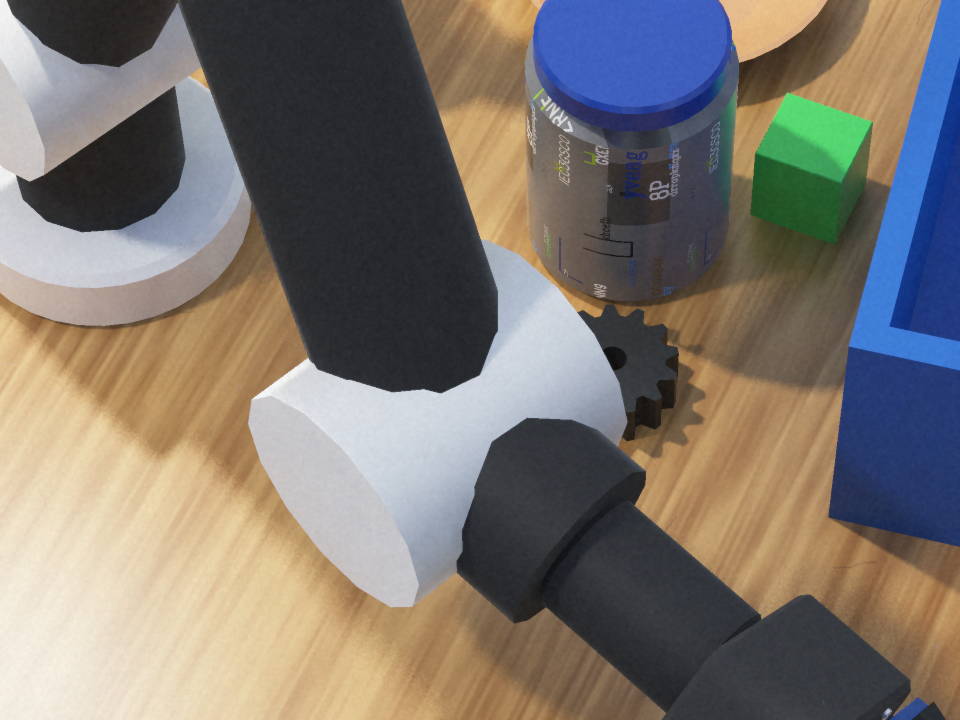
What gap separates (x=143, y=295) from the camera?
1408mm

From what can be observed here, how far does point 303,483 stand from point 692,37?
0.253m

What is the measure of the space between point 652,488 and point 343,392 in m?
0.223

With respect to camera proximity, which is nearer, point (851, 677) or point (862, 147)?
point (851, 677)

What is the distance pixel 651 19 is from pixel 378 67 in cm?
23.5

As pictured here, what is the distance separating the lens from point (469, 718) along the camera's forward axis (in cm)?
131.4

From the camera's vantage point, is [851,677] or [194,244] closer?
[851,677]

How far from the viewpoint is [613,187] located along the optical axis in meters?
1.356

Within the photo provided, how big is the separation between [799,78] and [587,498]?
36.6 cm

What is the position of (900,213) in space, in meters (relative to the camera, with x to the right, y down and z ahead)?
(0.161, -0.056, 1.299)

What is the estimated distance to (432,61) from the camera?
4.929 feet

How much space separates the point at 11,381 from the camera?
1409 millimetres

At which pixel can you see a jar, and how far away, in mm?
(630, 142), 1334 mm

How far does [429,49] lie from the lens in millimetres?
1506

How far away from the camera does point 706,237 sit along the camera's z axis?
4.610ft

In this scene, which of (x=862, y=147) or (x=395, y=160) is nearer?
(x=395, y=160)

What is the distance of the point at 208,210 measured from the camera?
4.638 feet

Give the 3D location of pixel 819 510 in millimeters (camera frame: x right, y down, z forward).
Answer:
(136, 60, 1365)
